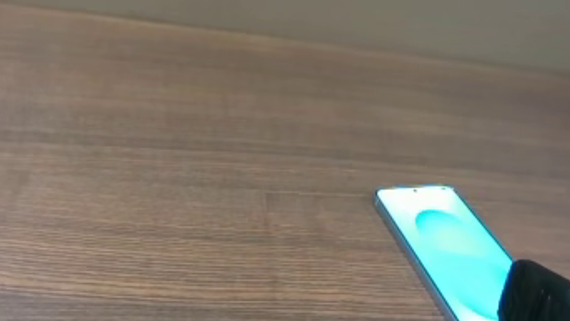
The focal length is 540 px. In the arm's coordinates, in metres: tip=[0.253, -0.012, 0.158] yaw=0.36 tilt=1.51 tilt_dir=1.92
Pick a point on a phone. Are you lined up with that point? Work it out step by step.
Phone: at (462, 261)
Spot straight below the gripper: below the picture
Offset right in the picture: about 0.171 m
Offset up in the picture: about 0.186 m
Picture right, in the arm's axes = (cos(yaw), sin(yaw)) = (cos(0.36), sin(0.36)) = (0.936, 0.352)
Picture up, in the arm's axes = (-sin(yaw), cos(yaw)) = (-0.352, 0.936)
Move = offset right * picture right + offset up * picture up = 0.171 * (0.936, 0.352) + 0.186 * (-0.352, 0.936) = (0.095, 0.234) m
Goal = tip + move = (0.253, -0.012) + (0.095, 0.234) = (0.348, 0.222) m
Length of the move = sqrt(0.095^2 + 0.234^2) = 0.253 m
Lined up (within 0.02 m)? 0.253 >= 0.02, so no
